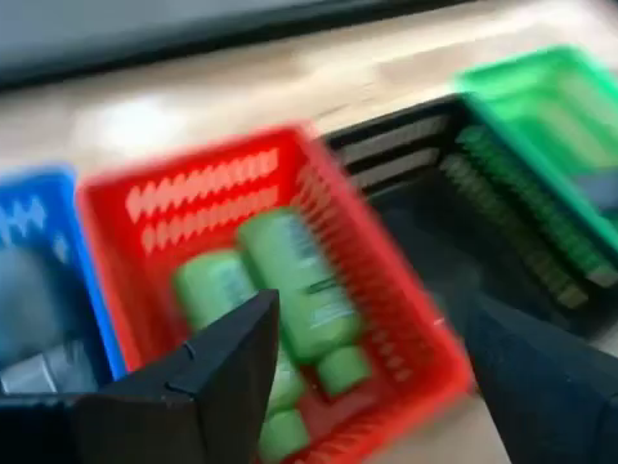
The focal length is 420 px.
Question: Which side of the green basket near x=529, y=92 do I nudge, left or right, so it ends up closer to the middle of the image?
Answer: Right

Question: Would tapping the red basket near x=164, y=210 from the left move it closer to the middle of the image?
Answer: Yes

